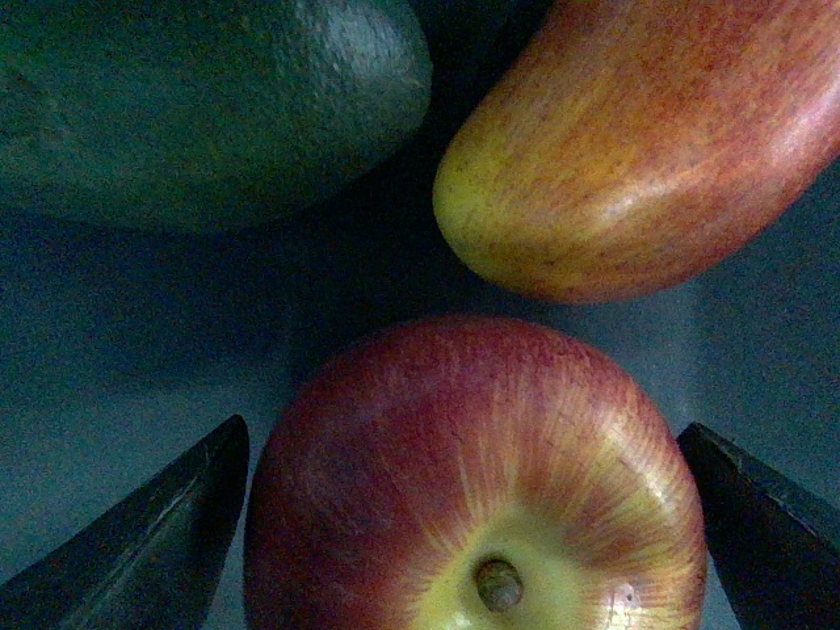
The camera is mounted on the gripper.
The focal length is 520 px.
After a horizontal flip of this photo, the dark green avocado near <197, 105> would be on which side of the gripper: right or left?

right

Looking from the camera, on which side of the dark green avocado near <197, 105> would you find the orange-yellow-and-red fruit near <658, 145>, left or right?

right

Suppose the robot picks up the orange-yellow-and-red fruit near <658, 145>, then the red apple near <460, 448>. Which way does its hand move between the picks, right or left?

left

